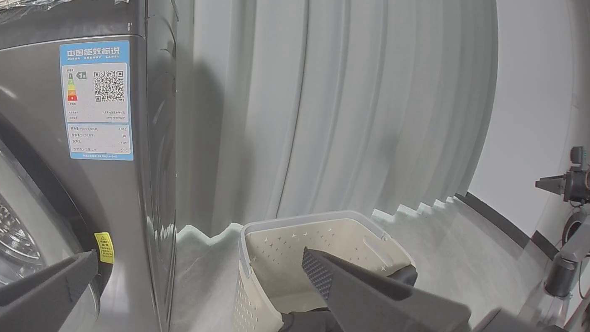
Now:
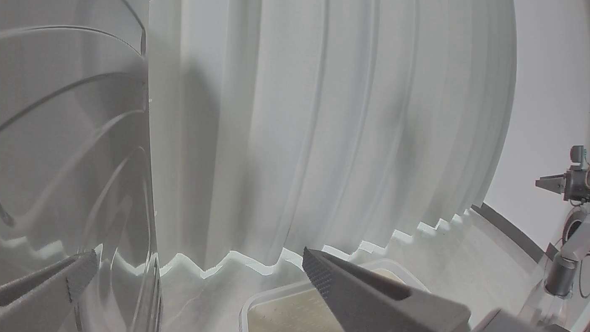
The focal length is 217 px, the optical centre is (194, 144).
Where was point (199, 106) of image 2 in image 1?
[208, 98]
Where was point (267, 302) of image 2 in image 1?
[260, 231]
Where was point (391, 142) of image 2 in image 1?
[364, 129]
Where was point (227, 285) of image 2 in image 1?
[228, 248]
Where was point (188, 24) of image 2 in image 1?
[200, 35]
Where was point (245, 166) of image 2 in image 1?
[243, 147]
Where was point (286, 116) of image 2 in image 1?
[274, 106]
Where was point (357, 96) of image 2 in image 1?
[331, 91]
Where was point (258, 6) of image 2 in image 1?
[253, 22]
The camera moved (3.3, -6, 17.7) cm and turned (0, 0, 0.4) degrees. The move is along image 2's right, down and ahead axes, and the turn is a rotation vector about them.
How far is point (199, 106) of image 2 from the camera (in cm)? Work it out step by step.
Same point in image 1: (208, 98)
Lens distortion: small
Without the rotation = (208, 98) rotated by (0, 0, -0.4) degrees = (208, 98)
Disparity in x = 208 - 199 = 9 px, too small to triangulate
Estimated depth ≈ 55.5 cm
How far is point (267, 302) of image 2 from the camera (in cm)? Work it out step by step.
Same point in image 1: (260, 231)
Lens distortion: too large to triangulate
Estimated depth ≈ 31.4 cm
